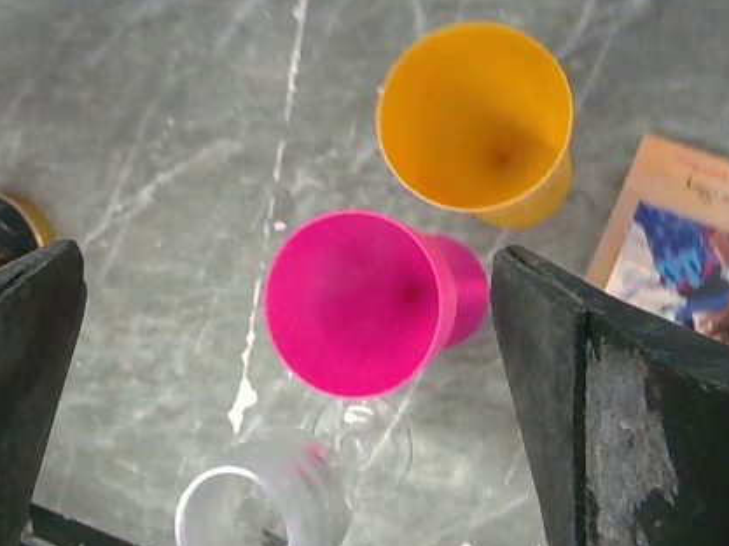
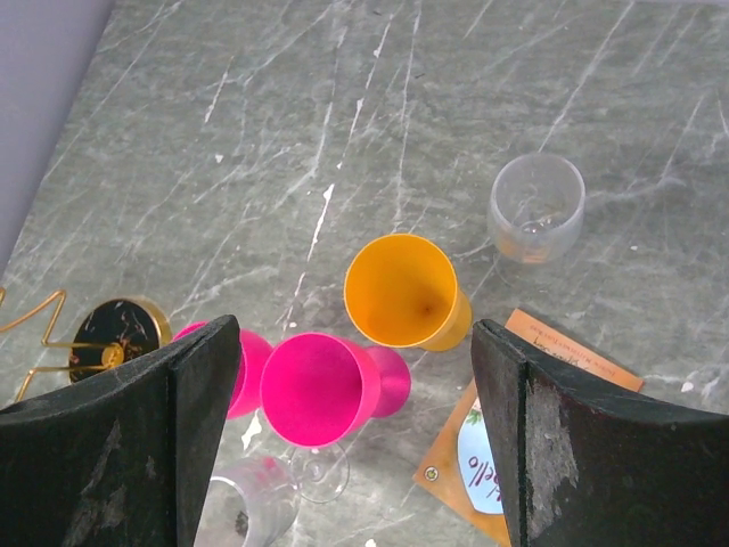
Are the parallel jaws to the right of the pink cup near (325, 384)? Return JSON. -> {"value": true}
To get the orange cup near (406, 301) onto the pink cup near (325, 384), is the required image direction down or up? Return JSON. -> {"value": "down"}
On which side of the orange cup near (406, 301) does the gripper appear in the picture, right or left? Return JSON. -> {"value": "left"}
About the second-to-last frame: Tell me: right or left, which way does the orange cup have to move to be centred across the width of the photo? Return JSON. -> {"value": "left"}
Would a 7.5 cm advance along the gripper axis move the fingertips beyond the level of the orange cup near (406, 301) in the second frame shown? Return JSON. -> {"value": false}
